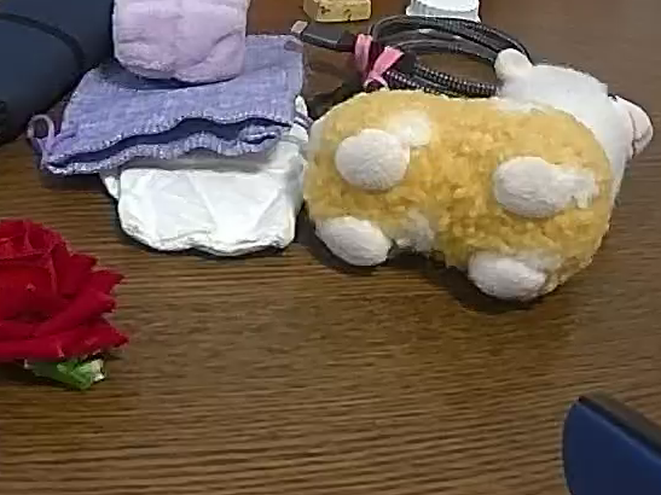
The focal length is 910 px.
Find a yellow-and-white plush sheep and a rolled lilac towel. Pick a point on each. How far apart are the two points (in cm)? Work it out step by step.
Yellow-and-white plush sheep: pixel (467, 179), depth ≈ 27.0 cm
Rolled lilac towel: pixel (183, 12), depth ≈ 35.9 cm
Offset in the image plane ≈ 11.7 cm
Depth offset = 35.9 − 27.0 = 8.9 cm
Distance = √(offset in the image plane² + depth offset²) = √(11.7² + 8.9²) = 14.7 cm
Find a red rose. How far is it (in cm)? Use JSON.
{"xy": [18, 301], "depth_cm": 23.1}
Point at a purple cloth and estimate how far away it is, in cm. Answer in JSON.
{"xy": [183, 114], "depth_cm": 31.4}
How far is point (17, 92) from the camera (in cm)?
34.1
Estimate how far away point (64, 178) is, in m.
0.330
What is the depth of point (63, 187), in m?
0.325
